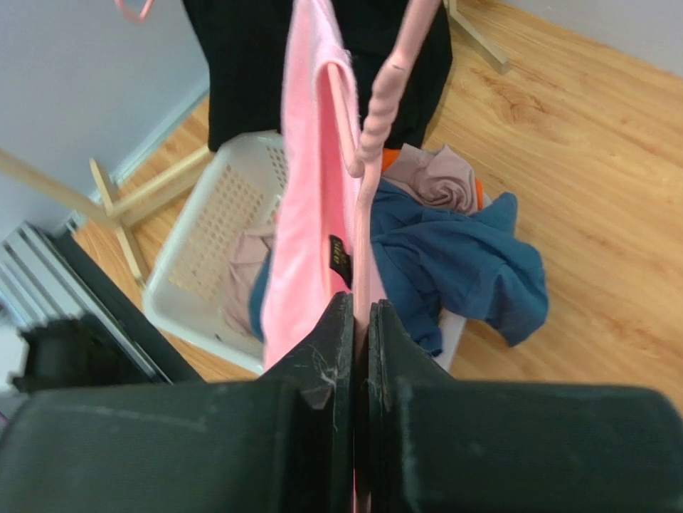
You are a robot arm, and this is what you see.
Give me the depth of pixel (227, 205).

About 60.6cm.

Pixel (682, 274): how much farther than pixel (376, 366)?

About 41.3cm.

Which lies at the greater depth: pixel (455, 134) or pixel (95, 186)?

Pixel (95, 186).

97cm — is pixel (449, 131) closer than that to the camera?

Yes.

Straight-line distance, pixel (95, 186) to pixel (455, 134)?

About 59.9cm.

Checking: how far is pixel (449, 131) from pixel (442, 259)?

About 26.9cm.

